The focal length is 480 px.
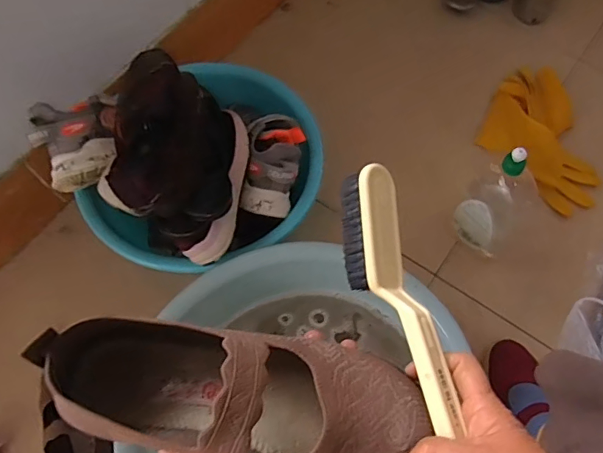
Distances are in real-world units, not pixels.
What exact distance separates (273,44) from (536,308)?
0.83 meters

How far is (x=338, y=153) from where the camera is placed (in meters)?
1.19

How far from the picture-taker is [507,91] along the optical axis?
1.01m

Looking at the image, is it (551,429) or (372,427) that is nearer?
(372,427)

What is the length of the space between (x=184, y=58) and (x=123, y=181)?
0.48 m

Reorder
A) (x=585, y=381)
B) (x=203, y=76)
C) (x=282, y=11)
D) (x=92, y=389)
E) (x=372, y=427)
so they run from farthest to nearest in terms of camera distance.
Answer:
(x=282, y=11) → (x=203, y=76) → (x=585, y=381) → (x=92, y=389) → (x=372, y=427)

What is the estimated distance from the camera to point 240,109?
0.86 m

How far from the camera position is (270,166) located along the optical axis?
70.2cm

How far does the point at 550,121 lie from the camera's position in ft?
3.28

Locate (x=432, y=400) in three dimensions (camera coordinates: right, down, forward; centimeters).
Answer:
(8.2, 11.0, 28.5)

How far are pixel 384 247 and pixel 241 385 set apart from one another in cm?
13.6

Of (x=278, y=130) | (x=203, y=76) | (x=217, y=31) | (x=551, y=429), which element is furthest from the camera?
(x=217, y=31)

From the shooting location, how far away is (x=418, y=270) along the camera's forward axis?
850mm

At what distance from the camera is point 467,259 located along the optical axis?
2.851 feet

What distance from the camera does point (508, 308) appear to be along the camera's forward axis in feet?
2.73

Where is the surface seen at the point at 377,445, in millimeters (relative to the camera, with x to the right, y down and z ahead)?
(47, 135, 281)

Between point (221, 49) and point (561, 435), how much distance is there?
3.079ft

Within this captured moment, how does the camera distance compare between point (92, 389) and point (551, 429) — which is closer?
point (92, 389)

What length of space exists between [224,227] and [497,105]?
0.66m

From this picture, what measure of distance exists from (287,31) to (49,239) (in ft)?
2.25

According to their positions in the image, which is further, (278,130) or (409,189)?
(409,189)

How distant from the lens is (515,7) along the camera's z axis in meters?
1.14

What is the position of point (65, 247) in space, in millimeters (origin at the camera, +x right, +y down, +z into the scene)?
(-396, 44, 899)
